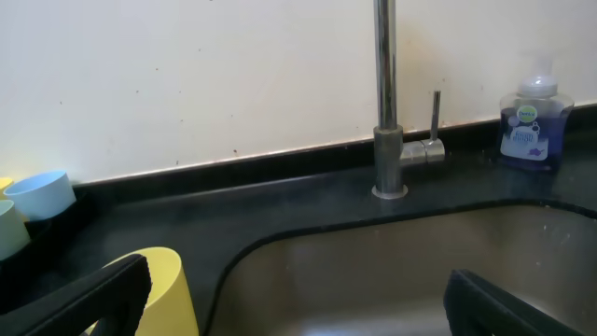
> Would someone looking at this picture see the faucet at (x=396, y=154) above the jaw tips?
Yes
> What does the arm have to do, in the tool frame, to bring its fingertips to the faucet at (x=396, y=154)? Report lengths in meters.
Right by 0.122 m, down by 0.091 m, forward by 0.288 m
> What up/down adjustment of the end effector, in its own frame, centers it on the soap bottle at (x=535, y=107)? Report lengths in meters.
Down by 0.038 m
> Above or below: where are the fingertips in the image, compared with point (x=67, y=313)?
Above
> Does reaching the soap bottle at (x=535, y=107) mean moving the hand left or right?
Right
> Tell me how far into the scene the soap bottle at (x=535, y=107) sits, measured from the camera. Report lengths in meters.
Around 0.394 m
